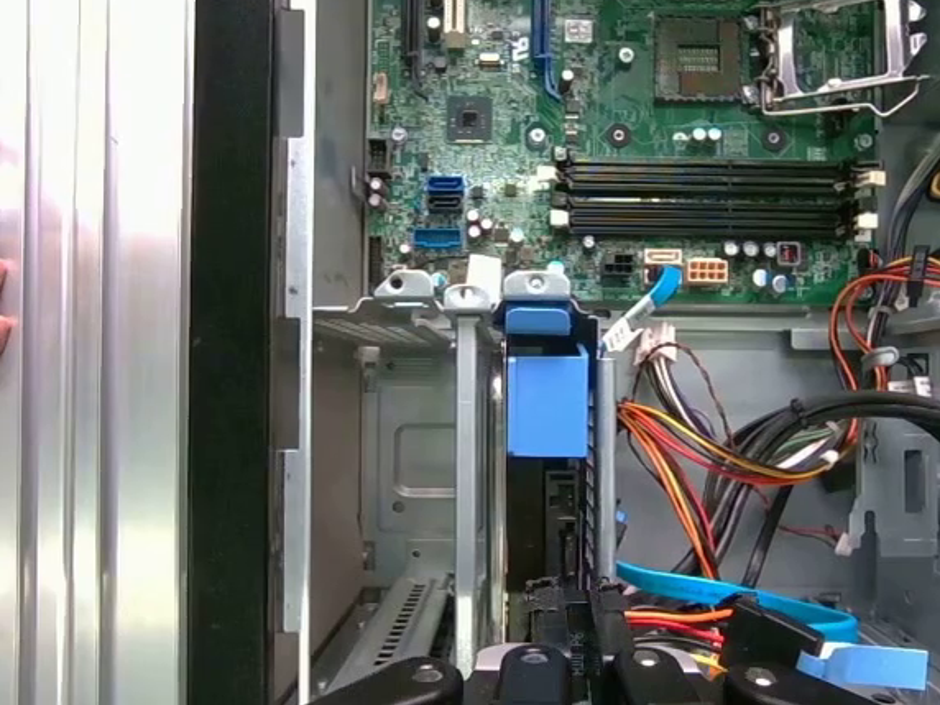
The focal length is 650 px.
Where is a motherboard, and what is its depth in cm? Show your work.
Location: (567, 120)
Edge pixels: (370, 138), (875, 138)
Apparent size = 875 - 370 = 505 px
Physical size ≈ 24.5 cm
Distance from the camera = focal length × physical size / apparent size = 650 × 24.5 / 505 = 31.5 cm
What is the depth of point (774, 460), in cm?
29.8
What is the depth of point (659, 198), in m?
0.311
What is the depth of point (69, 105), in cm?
32.9
